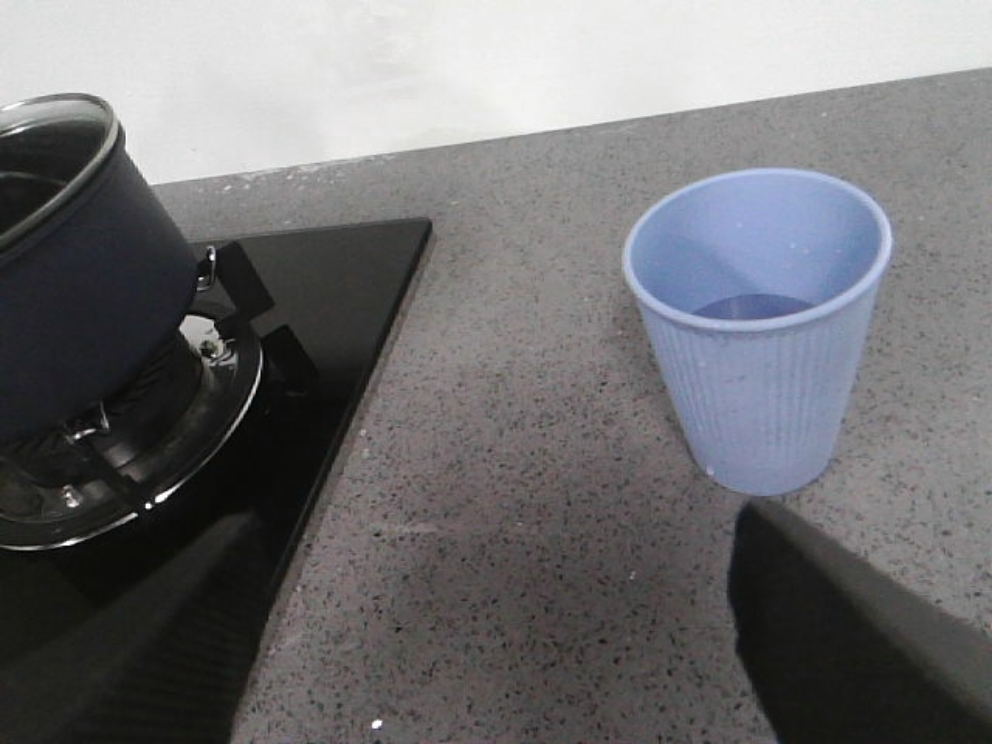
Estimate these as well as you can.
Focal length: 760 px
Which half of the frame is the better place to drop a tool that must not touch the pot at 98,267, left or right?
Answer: Right.
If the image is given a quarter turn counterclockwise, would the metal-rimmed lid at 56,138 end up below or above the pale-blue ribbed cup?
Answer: Below.
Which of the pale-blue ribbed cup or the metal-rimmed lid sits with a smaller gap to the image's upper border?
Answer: The metal-rimmed lid.
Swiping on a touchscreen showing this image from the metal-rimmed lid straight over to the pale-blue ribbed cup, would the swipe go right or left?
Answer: Right.
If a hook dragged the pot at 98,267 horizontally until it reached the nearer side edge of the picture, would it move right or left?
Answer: Left.
